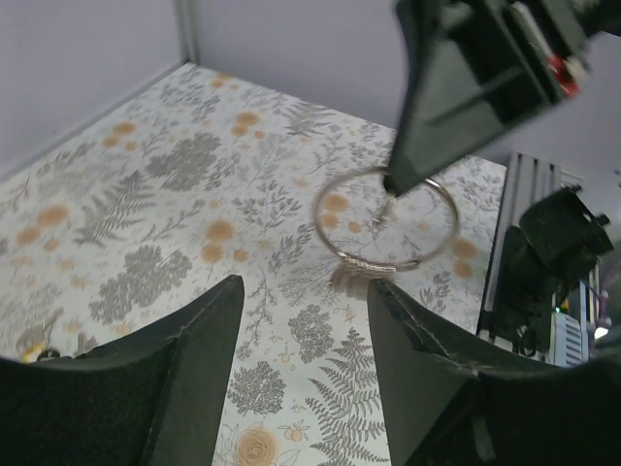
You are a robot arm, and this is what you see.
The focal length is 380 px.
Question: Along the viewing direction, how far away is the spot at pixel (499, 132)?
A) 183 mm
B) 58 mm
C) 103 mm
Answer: A) 183 mm

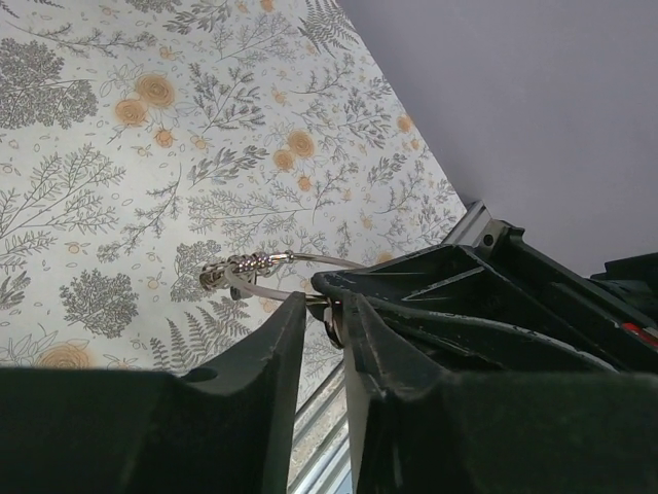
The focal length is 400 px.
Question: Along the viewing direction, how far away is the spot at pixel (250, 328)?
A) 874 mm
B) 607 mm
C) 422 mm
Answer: C) 422 mm

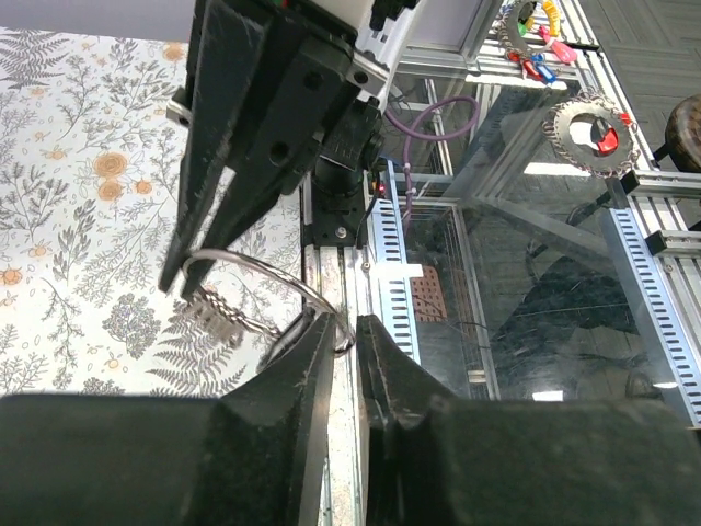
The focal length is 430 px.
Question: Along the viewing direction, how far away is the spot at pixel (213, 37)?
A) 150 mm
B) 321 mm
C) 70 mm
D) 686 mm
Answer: A) 150 mm

